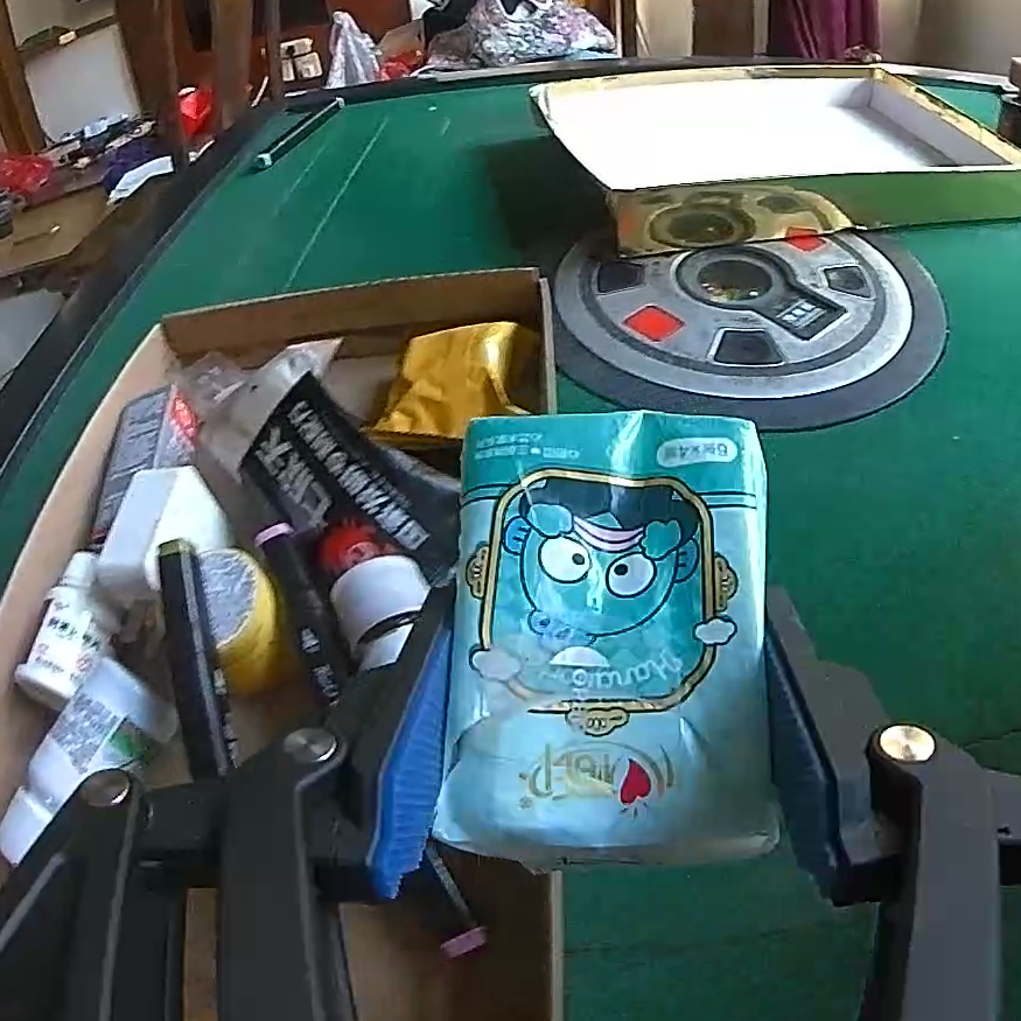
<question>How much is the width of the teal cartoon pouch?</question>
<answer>~4.6 centimetres</answer>
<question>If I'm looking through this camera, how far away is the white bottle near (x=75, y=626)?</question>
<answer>~18.9 centimetres</answer>
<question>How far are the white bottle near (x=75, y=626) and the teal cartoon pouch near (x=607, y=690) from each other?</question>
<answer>~20.7 centimetres</answer>
